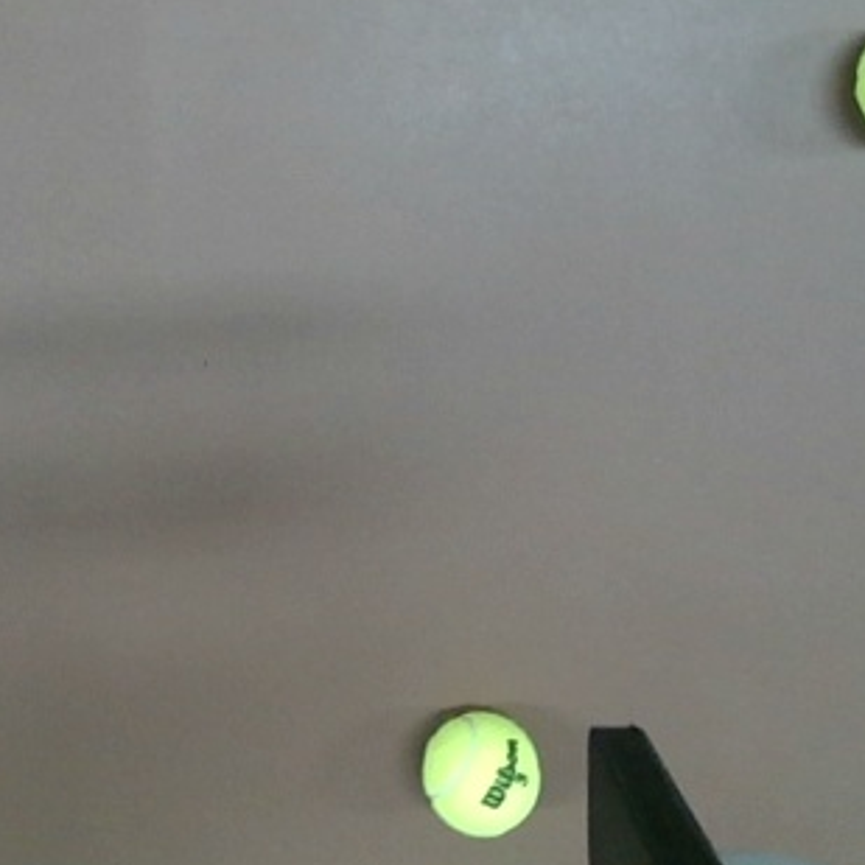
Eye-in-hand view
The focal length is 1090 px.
- distance from camera to the tennis ball near 482,768?
Options: 128.0 centimeters | 61.6 centimeters
- 61.6 centimeters
- Could you tell me the width of the tennis ball near 482,768?
Options: 26.6 centimeters | 13.3 centimeters | 6.6 centimeters
- 6.6 centimeters
